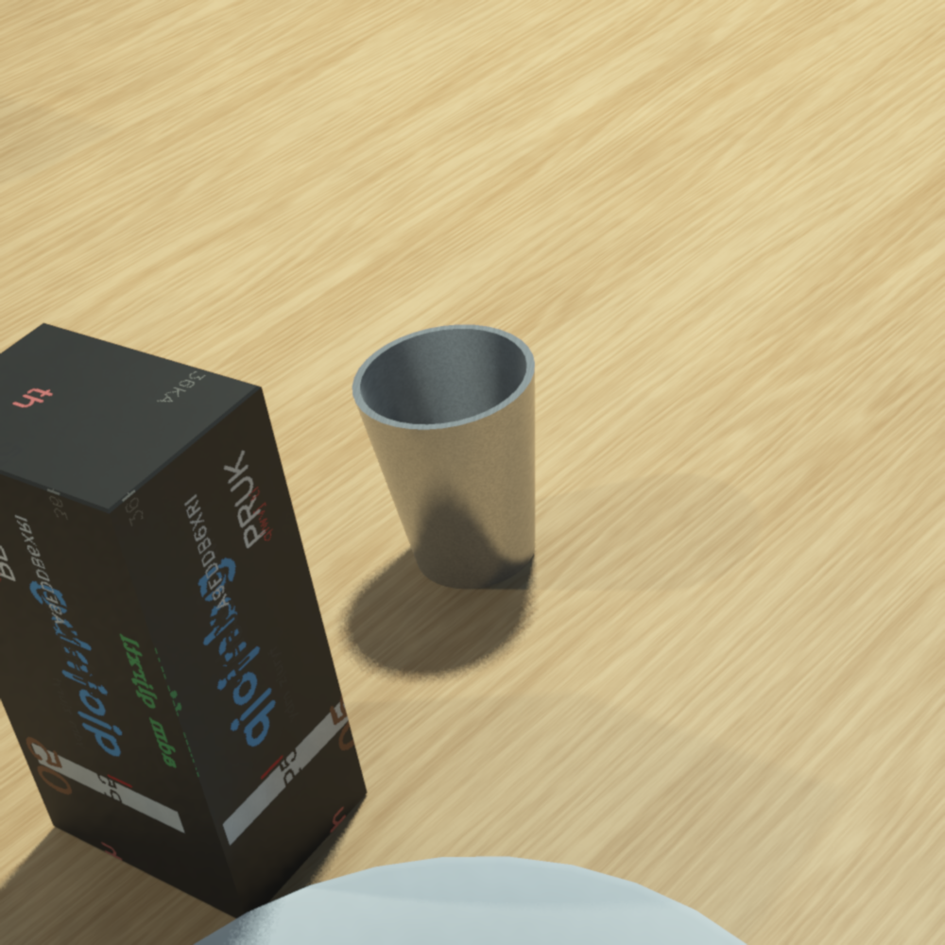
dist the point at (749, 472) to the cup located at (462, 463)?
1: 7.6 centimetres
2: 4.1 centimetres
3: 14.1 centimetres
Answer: 3
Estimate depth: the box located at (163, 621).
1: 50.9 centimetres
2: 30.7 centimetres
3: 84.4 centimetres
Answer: 1
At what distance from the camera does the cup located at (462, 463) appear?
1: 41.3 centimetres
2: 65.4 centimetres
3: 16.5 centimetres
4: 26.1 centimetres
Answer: 2
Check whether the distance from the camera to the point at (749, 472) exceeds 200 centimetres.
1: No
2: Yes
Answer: 1
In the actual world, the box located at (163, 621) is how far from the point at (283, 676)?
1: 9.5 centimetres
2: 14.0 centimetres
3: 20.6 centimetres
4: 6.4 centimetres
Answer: 4
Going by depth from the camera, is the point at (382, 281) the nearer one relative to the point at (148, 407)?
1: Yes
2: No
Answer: 2
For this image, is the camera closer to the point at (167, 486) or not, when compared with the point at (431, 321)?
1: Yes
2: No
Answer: 1
